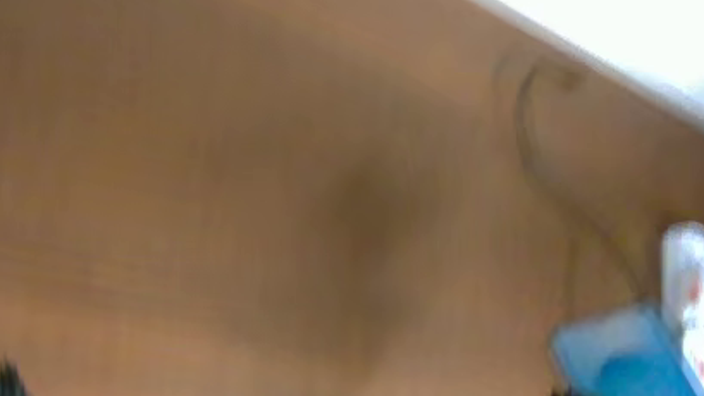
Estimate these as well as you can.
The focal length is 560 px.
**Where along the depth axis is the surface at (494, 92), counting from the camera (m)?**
0.621 m

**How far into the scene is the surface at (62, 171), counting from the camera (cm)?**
37.0 cm

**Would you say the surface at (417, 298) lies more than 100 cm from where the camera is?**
no

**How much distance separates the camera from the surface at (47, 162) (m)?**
0.367 m

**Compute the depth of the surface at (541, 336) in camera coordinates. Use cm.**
58.7 cm

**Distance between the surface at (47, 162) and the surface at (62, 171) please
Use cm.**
1.1 cm

